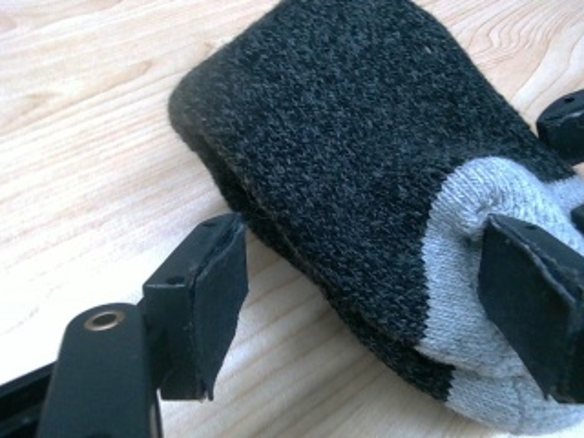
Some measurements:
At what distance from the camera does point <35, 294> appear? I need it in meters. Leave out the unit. 0.141
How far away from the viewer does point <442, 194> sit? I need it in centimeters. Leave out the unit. 13.4
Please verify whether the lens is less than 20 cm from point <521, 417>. yes
